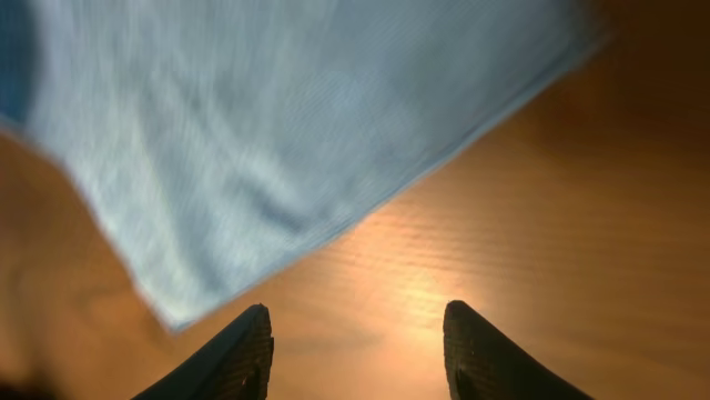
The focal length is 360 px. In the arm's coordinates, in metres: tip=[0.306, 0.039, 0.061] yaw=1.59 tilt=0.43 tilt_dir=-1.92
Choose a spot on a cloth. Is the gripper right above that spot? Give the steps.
Cloth: pixel (237, 118)
Where the gripper would land: (418, 235)
Offset right in the image ≈ -0.095 m
Offset up in the image ≈ 0.049 m
Image right, in the arm's axes = (cos(yaw), sin(yaw)) = (cos(1.59), sin(1.59)) = (-0.019, 1.000)
Image up, in the arm's axes = (-sin(yaw), cos(yaw)) = (-1.000, -0.019)
Move = offset right × image right + offset up × image up = -0.095 × (-0.019, 1.000) + 0.049 × (-1.000, -0.019) = (-0.047, -0.096) m
Target = tip + move = (0.306, 0.039) + (-0.047, -0.096) = (0.259, -0.057) m
Distance to move = √((-0.047)² + (-0.096)²) = 0.107 m
Lined up (within 0.02 m)? 0.107 ≥ 0.02, so no
